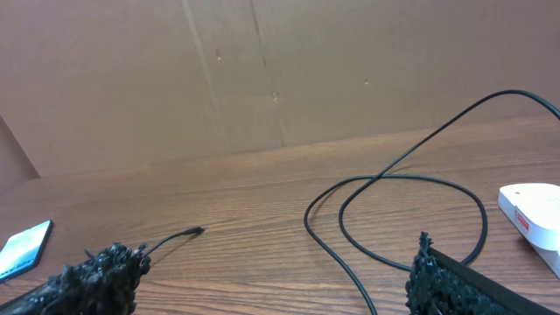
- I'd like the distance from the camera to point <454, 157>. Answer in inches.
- Point <454, 157> sits about 17.9in away.
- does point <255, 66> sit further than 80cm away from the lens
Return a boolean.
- false
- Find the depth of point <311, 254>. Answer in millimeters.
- 343mm.
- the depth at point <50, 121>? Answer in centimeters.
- I'd say 78.8cm.
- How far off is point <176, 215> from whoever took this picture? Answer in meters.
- About 0.498m.
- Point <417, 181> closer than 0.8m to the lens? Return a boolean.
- true
